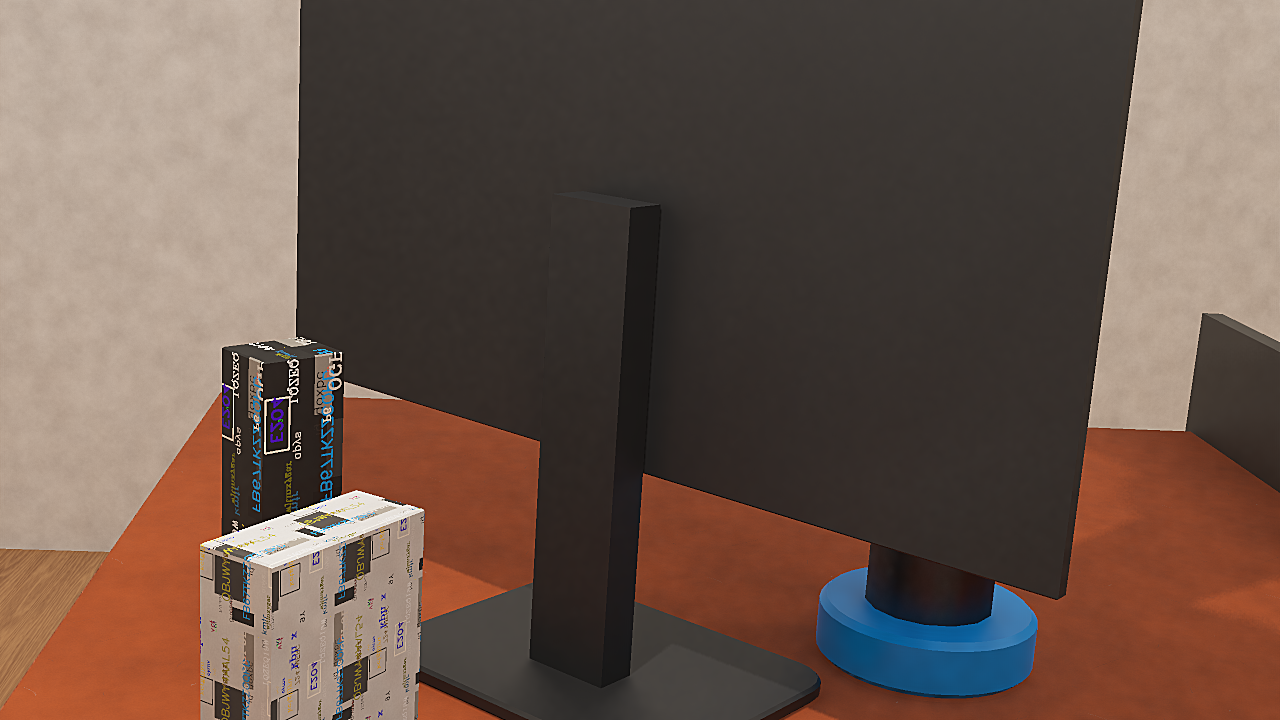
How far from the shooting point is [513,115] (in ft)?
3.025

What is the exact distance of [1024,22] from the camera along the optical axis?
0.717 m

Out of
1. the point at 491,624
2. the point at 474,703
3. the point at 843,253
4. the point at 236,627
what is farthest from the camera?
the point at 491,624

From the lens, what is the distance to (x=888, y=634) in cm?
94.3

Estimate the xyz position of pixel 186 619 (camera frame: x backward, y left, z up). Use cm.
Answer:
(-98.6, 27.6, -15.8)

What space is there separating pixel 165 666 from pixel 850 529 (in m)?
0.400

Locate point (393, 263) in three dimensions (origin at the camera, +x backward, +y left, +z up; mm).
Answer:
(-1004, 153, 60)

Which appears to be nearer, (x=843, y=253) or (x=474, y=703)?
(x=843, y=253)

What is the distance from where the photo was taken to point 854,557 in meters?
1.167

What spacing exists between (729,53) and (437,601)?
0.417m

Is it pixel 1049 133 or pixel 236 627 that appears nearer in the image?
pixel 236 627

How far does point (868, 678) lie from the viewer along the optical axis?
95.1 cm

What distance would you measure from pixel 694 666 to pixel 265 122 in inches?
86.21

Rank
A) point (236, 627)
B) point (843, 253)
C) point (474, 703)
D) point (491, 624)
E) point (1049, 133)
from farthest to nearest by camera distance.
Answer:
point (491, 624)
point (474, 703)
point (843, 253)
point (1049, 133)
point (236, 627)

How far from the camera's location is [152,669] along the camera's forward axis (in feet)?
3.003

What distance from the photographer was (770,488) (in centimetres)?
84.3

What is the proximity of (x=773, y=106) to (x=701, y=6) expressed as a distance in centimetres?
6.7

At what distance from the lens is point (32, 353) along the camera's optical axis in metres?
2.988

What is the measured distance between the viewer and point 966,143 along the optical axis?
743 mm

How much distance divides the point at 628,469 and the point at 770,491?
0.085 m

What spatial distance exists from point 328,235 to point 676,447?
30.0cm

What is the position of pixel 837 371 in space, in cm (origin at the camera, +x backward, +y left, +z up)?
(-80.6, -9.8, -0.6)
